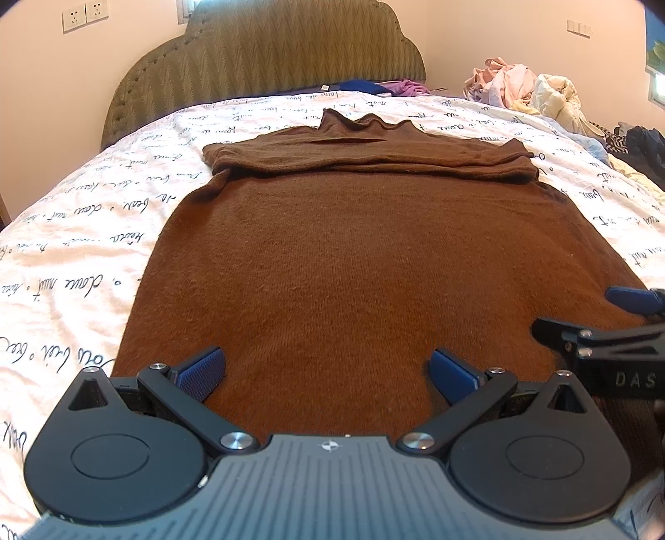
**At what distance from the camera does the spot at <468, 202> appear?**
10.3 in from the camera.

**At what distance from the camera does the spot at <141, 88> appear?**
29.6 in from the camera.

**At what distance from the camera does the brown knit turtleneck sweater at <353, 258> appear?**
7.9 in from the camera.

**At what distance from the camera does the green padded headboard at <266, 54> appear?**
40.0 in from the camera.

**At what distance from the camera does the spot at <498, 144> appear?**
16.3 in from the camera.

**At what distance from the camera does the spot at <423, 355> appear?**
5.6 in from the camera.

